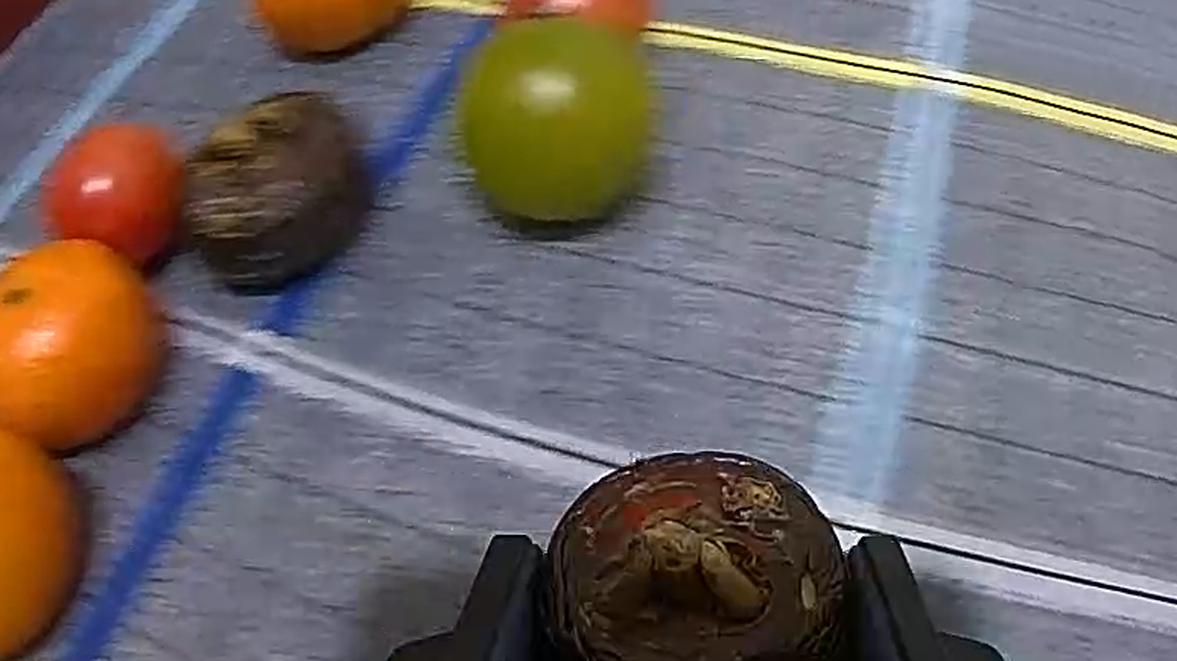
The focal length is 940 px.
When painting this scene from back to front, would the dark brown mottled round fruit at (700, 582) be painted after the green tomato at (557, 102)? yes
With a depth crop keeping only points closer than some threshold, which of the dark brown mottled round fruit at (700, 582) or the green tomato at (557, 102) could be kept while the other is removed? the dark brown mottled round fruit
